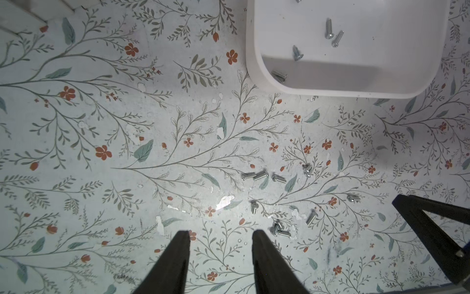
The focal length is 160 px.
Operator: What two moves in the plane normal to the approach direction would put the TCP in line with the pin-like screw at pixel column 330, row 35?
Options: right by 14.9 cm and down by 11.4 cm | right by 14.9 cm and up by 11.4 cm | left by 14.9 cm and down by 11.4 cm | left by 14.9 cm and up by 11.4 cm
Robot: right by 14.9 cm and up by 11.4 cm
Operator: How far away from the viewer does the pin-like screw at pixel column 330, row 35 sit?
Options: 22.9 cm | 10.7 cm | 7.3 cm | 15.6 cm
Robot: 22.9 cm
